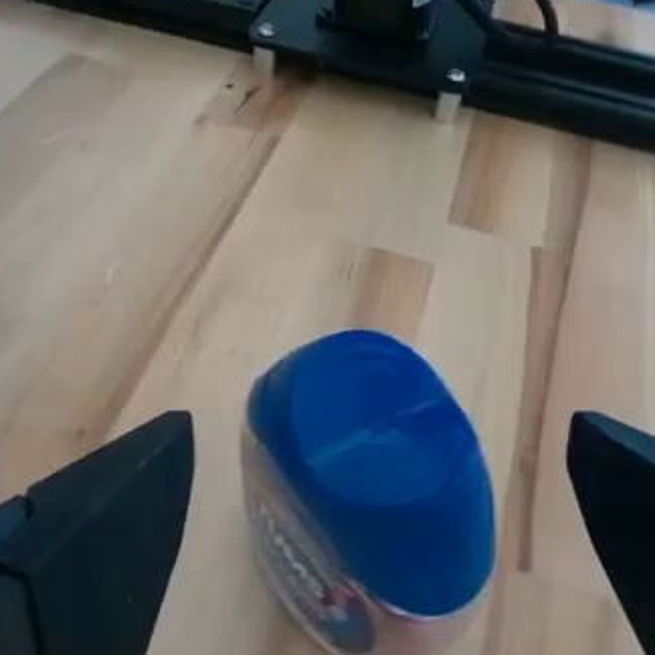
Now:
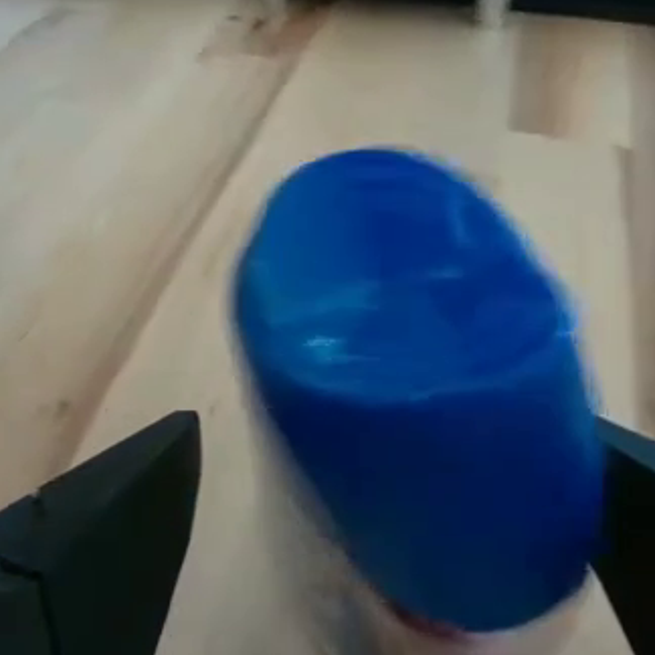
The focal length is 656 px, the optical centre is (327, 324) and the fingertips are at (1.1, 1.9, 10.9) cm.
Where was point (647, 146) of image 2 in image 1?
[555, 247]
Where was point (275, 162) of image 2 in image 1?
[260, 229]
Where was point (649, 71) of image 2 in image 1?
[567, 178]
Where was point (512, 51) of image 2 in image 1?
[459, 148]
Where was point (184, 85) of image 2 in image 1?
[183, 150]
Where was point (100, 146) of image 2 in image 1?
[110, 201]
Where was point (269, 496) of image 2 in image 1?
[259, 506]
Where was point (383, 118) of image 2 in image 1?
[349, 200]
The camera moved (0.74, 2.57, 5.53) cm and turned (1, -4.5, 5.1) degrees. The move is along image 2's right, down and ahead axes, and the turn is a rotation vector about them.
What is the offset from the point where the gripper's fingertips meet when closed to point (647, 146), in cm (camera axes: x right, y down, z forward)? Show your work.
Match in image 1: (555, 247)
Lens distortion: small
With the camera's turn undone = (555, 247) rotated by (-1, 4.5, -5.1) degrees = (606, 234)
Parallax in y = 234 − 146 = 88 px
Pixels from centre = 234 − 324 = -90 px
Depth = (focal length × move down − pixels from centre × move ahead) ÷ parallax = (656 × 2.57 − (-90) × 5.53) ÷ 88 = (1685.92 − (-497.7)) ÷ 88 = 2183.62 ÷ 88 = 24.8 cm
Right of the camera ≈ 12.3 cm
Down from the camera ≈ -6.8 cm
From the fingertips = (right, down, depth) − fingertips = (12.3, -6.8, 24.8) − (1.1, 1.9, 10.9) = (11.2, -8.7, 13.9) cm
Would the fingertips close on that exact spot? no
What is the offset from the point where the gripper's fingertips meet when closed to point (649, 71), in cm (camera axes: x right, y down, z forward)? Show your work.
Match in image 1: (567, 178)
Lens distortion: small
With the camera's turn undone = (567, 178) rotated by (-1, 4.5, -5.1) degrees = (612, 162)
Parallax in y = 162 − 71 = 91 px
Pixels from centre = 162 − 324 = -162 px
Depth = (focal length × move down − pixels from centre × move ahead) ÷ parallax = (656 × 2.57 − (-162) × 5.53) ÷ 91 = (1685.92 − (-895.86)) ÷ 91 = 2581.78 ÷ 91 = 28.4 cm
Right of the camera ≈ 14.2 cm
Down from the camera ≈ -11.1 cm
From the fingertips = (right, down, depth) − fingertips = (14.2, -11.1, 28.4) − (1.1, 1.9, 10.9) = (13.1, -13.0, 17.5) cm
Would the fingertips close on that exact spot? no
